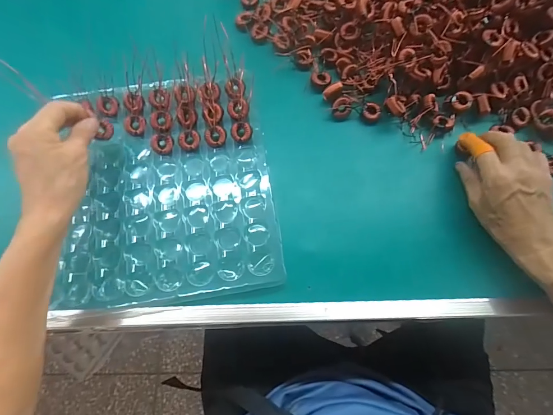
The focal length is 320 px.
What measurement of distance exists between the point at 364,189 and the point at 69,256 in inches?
14.15

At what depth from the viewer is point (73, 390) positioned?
953mm

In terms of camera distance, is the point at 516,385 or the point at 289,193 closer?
the point at 289,193

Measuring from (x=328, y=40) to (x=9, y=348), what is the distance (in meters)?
0.496

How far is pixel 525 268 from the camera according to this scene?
1.080 feet

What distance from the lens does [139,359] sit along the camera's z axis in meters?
0.981

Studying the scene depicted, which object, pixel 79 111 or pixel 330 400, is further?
pixel 330 400

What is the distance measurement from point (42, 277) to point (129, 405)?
864 mm

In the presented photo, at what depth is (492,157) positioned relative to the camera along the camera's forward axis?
1.107ft

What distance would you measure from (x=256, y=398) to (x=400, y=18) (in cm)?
52.3

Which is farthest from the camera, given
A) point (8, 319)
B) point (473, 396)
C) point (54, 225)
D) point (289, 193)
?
point (473, 396)

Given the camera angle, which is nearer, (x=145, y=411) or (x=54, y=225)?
(x=54, y=225)

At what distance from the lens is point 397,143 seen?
413 millimetres

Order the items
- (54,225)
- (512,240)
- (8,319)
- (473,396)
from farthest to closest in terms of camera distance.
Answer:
(473,396)
(512,240)
(54,225)
(8,319)

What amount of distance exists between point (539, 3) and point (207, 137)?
432 mm

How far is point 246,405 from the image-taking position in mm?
429

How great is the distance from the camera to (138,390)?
95.8 cm

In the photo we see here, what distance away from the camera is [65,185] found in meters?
0.306

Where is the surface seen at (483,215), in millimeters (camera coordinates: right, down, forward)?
(229, 9, 354)

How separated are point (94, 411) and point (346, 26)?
3.836 ft

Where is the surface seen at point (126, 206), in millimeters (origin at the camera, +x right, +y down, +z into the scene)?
(-179, -2, 380)

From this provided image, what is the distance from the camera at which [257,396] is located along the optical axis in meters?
0.432

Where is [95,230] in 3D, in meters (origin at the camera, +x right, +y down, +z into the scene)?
(-0.212, 0.027, 0.372)
